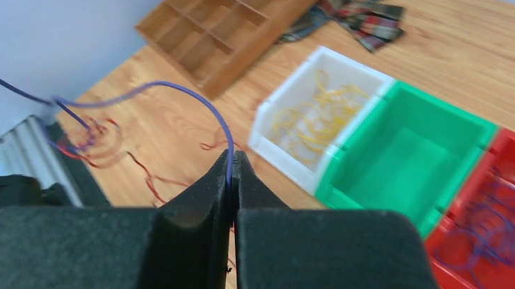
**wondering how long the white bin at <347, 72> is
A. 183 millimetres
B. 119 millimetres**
A

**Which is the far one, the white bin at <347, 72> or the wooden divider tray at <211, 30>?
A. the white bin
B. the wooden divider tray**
B

